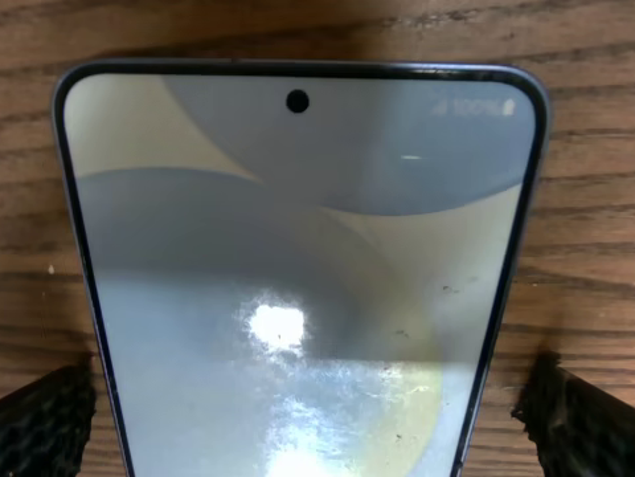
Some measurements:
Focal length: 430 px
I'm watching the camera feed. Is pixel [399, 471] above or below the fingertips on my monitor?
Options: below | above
below
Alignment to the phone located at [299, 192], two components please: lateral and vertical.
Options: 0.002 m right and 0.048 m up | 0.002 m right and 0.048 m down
0.002 m right and 0.048 m up
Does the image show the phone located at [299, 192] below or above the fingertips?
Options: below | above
above
